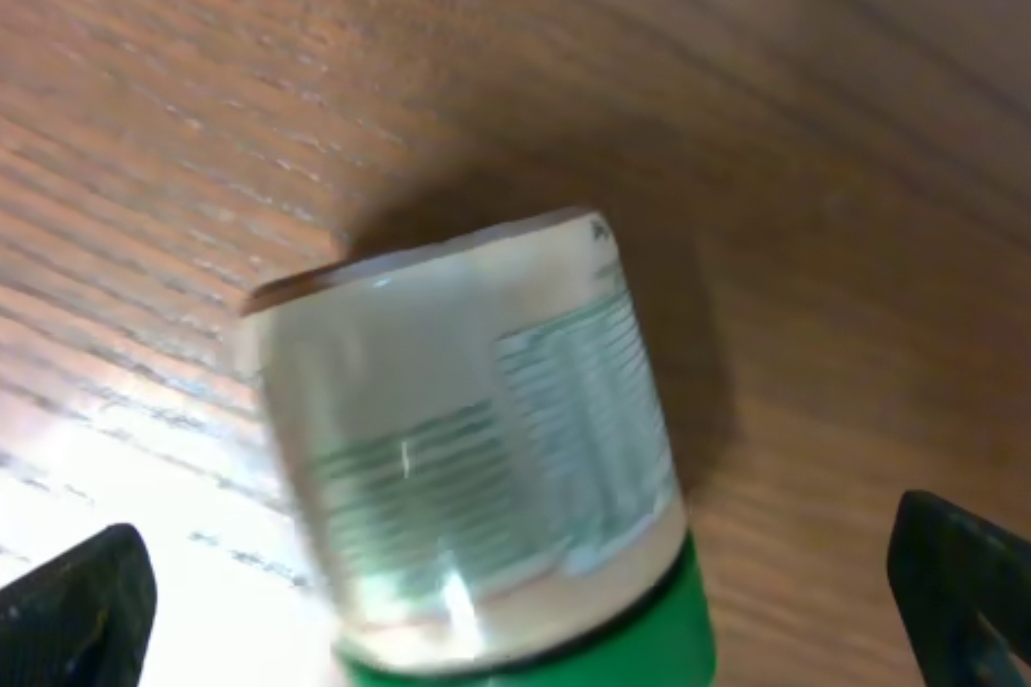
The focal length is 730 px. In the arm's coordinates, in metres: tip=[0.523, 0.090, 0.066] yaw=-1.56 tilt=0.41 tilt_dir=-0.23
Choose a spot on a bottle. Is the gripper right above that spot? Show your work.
Bottle: at (477, 468)
Spot straight below the gripper: (496, 548)
Gap right in the picture ≈ -0.003 m
Gap up in the picture ≈ 0.011 m
Picture right, in the arm's axes = (cos(yaw), sin(yaw)) = (cos(-1.56), sin(-1.56)) = (0.011, -1.000)
Picture up, in the arm's axes = (-sin(yaw), cos(yaw)) = (1.000, 0.011)
Move = gap right * picture right + gap up * picture up = -0.003 * (0.011, -1.000) + 0.011 * (1.000, 0.011) = (0.011, 0.003) m
Goal = tip + move = (0.523, 0.090) + (0.011, 0.003) = (0.534, 0.093) m
Distance to move = sqrt(0.011^2 + 0.003^2) = 0.011 m
Lined up (within 0.02 m)? 0.011 < 0.02, so yes
